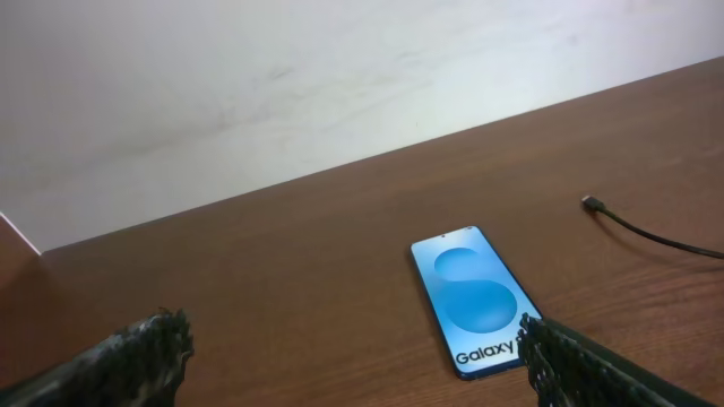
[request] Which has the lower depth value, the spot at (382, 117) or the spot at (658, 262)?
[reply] the spot at (658, 262)
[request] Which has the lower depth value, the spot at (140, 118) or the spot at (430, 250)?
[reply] the spot at (430, 250)
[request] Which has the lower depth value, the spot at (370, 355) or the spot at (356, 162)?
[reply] the spot at (370, 355)
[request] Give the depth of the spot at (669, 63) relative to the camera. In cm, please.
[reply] 60.3 cm
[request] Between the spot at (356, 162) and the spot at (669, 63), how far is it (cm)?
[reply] 54.4 cm
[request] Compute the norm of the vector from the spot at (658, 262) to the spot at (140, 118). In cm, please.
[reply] 65.8 cm
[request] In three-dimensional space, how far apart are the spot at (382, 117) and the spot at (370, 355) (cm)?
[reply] 40.1 cm
